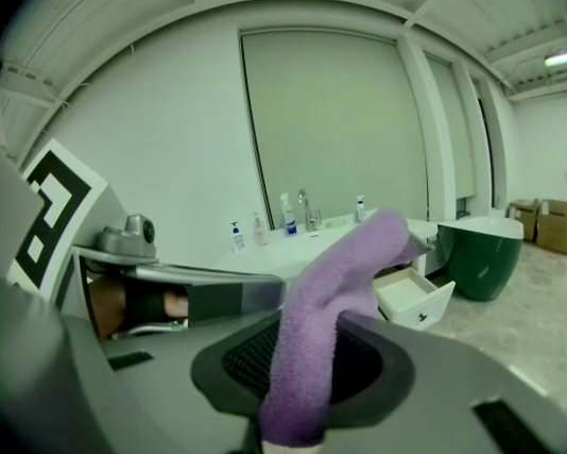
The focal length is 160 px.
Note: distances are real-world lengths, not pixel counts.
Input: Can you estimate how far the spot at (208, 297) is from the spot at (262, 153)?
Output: 114.2cm
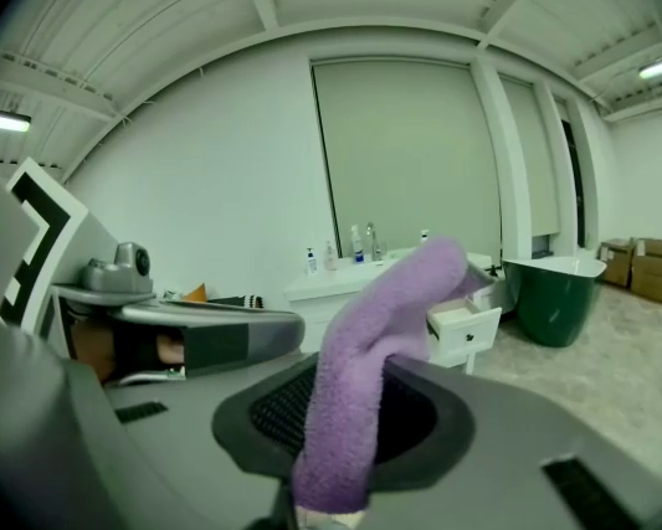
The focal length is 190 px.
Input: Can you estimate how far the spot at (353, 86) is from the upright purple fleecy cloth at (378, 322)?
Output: 182.8cm
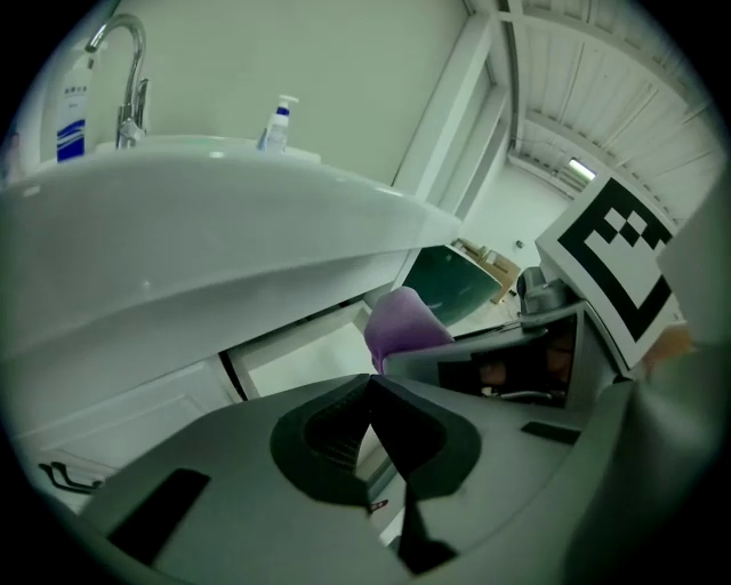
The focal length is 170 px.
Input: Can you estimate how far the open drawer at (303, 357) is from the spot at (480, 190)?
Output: 306.8cm
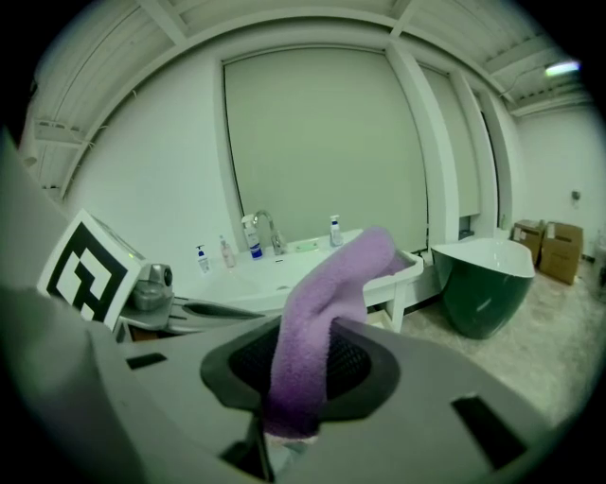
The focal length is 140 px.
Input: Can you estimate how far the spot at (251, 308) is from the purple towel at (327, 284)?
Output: 35.8cm
